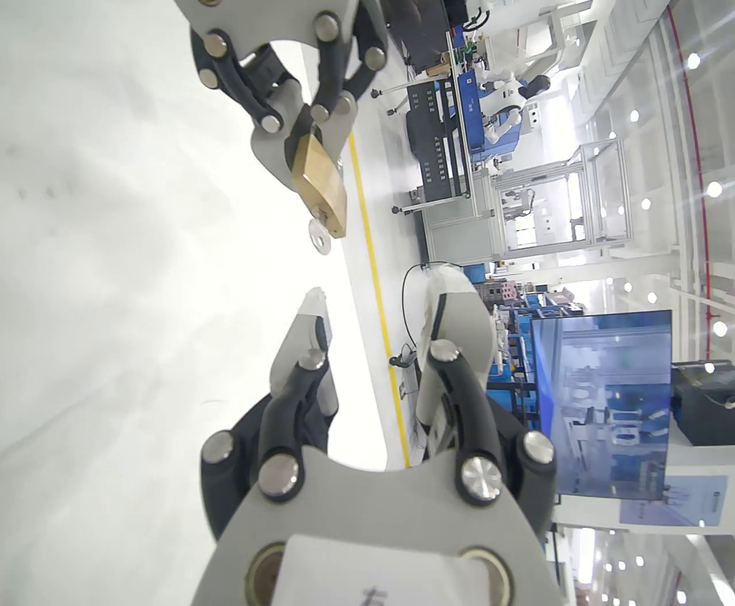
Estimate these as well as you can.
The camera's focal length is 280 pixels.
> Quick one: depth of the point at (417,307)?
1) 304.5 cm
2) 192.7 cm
1) 304.5 cm
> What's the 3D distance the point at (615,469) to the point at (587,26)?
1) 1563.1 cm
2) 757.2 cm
2) 757.2 cm
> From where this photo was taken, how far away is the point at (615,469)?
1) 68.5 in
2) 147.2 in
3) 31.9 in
1) 68.5 in
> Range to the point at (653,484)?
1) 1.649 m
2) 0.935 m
1) 1.649 m
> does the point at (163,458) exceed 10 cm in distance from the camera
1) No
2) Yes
2) Yes
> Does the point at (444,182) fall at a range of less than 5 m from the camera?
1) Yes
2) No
1) Yes
